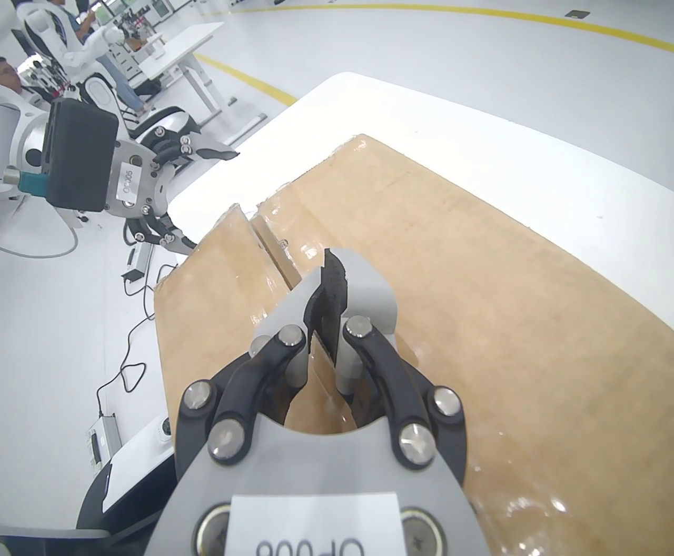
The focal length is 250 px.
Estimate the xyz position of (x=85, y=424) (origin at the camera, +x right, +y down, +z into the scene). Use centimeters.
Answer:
(-118.9, 76.8, 116.4)

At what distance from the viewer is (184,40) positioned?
1.563 m

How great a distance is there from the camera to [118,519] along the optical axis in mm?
574

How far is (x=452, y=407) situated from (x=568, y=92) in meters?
1.734

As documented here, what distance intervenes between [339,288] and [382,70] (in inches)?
82.63

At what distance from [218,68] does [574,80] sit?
336.1 centimetres

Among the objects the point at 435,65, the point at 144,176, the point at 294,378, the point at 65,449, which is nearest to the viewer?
the point at 294,378

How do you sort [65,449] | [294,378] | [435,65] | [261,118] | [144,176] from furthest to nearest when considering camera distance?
1. [261,118]
2. [435,65]
3. [65,449]
4. [144,176]
5. [294,378]

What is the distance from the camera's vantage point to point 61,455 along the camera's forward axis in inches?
44.21

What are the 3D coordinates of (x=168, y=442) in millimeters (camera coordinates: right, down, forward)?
(-384, 423, 595)

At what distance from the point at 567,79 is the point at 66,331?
10.554 ft

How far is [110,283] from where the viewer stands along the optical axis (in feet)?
5.290

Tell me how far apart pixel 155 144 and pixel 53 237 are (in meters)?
3.119

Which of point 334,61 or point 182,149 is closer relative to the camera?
point 182,149

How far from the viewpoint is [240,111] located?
207.2 cm

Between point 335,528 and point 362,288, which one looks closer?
point 335,528

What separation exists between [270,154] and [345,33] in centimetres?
242.7

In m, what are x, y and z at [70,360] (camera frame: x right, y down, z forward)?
(-1.519, 0.542, 1.419)

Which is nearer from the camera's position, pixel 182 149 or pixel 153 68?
pixel 182 149

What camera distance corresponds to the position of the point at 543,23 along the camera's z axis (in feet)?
4.347

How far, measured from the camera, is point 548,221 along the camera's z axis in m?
0.278

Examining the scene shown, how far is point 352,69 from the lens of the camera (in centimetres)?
178.4

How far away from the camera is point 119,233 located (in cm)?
186.9
